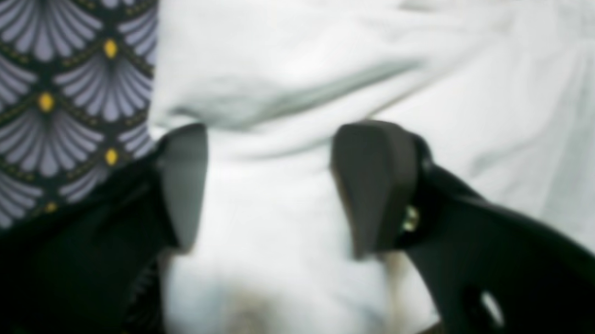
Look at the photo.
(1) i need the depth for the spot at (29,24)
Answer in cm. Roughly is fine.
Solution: Its depth is about 8 cm.
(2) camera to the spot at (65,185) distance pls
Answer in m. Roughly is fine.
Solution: Maybe 0.10 m.
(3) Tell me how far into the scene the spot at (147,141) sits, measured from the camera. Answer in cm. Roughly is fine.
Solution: 10 cm, roughly.
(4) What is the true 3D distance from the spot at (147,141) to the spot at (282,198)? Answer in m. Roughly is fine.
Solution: Roughly 0.05 m in a straight line.
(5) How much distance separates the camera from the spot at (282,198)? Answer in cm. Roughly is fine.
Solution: The spot at (282,198) sits about 10 cm away.
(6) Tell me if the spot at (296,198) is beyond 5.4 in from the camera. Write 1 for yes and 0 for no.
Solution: 0
